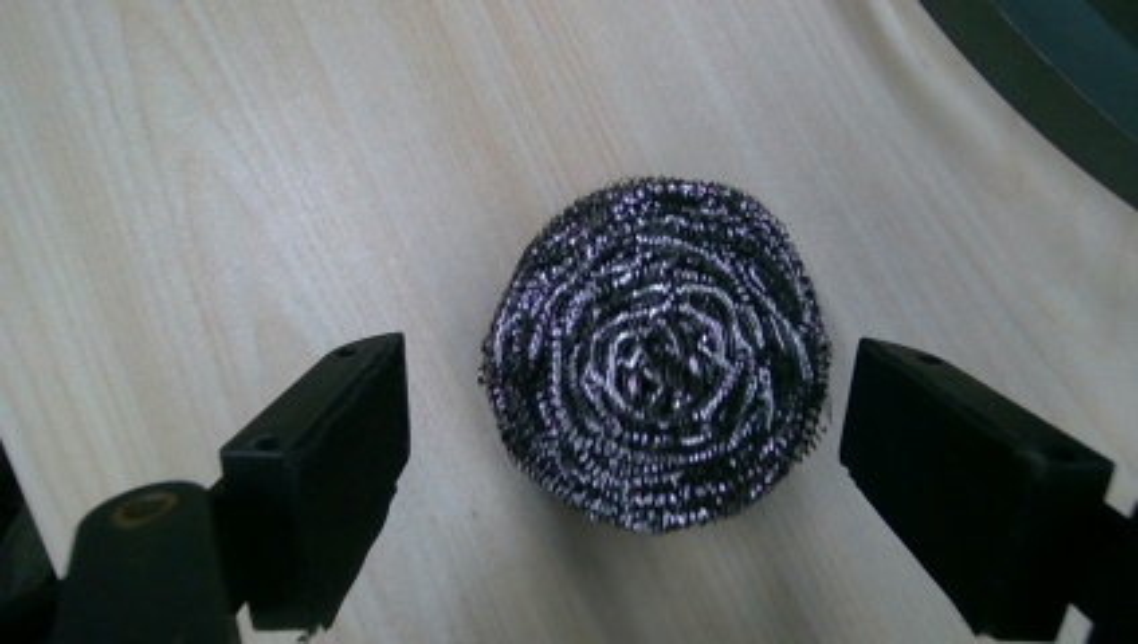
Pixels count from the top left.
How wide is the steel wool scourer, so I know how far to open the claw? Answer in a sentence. I'd estimate 0.058 m.
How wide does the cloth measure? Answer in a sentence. No cloth in view, so I can't say.
